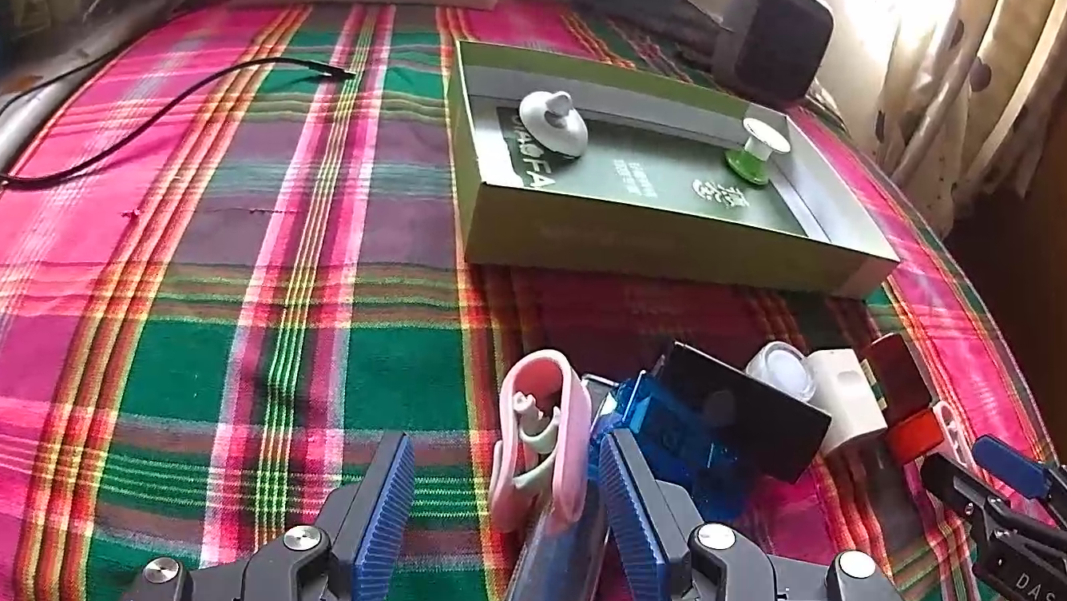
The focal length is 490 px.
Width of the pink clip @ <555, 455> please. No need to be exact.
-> 2 centimeters
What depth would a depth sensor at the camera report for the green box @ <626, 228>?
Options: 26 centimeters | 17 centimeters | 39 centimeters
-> 17 centimeters
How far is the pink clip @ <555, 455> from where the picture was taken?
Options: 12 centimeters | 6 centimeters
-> 12 centimeters
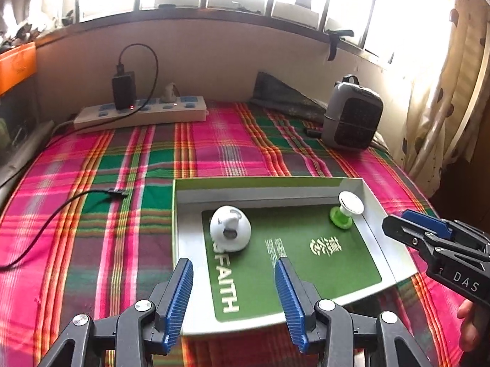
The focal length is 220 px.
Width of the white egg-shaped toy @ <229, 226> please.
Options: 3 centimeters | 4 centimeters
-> 4 centimeters
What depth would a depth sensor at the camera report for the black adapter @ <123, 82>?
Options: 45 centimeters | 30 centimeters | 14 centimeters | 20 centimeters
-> 30 centimeters
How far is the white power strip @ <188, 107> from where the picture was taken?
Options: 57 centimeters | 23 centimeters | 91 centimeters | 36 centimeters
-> 36 centimeters
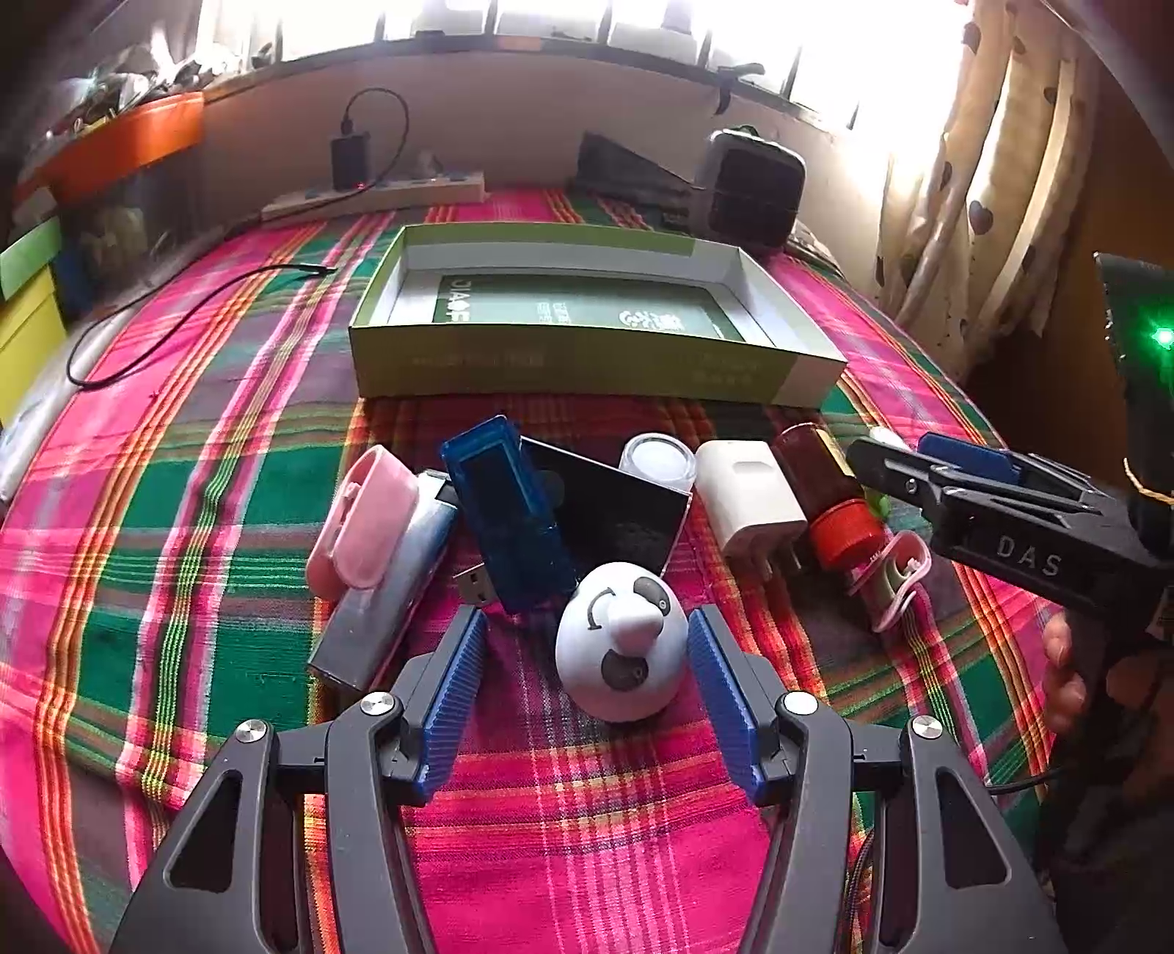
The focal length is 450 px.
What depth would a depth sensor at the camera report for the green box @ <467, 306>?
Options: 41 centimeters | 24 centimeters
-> 24 centimeters
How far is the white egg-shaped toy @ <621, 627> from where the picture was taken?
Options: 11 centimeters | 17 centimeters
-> 11 centimeters
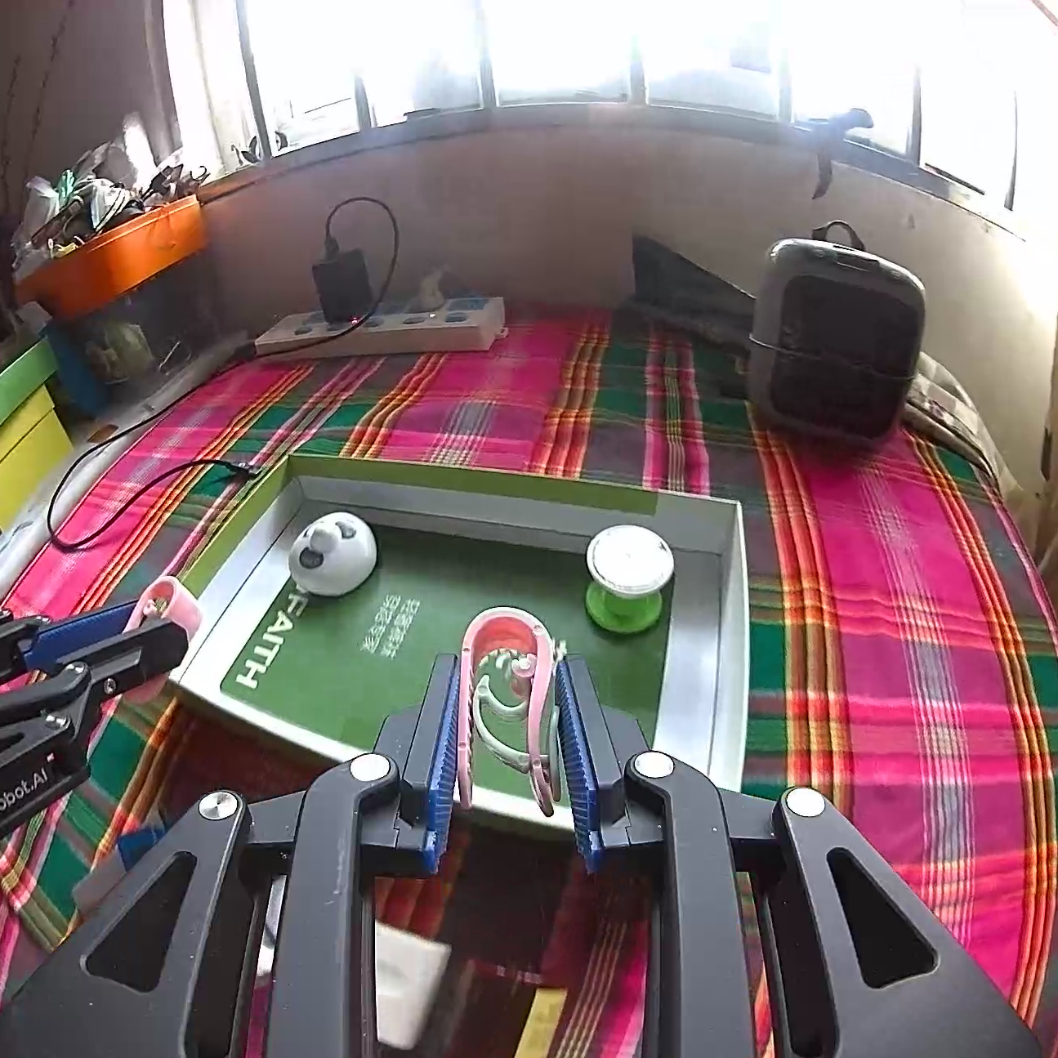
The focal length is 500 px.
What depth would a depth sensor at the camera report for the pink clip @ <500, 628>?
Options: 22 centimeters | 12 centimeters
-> 12 centimeters
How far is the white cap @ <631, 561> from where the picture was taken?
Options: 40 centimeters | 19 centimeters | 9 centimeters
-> 19 centimeters
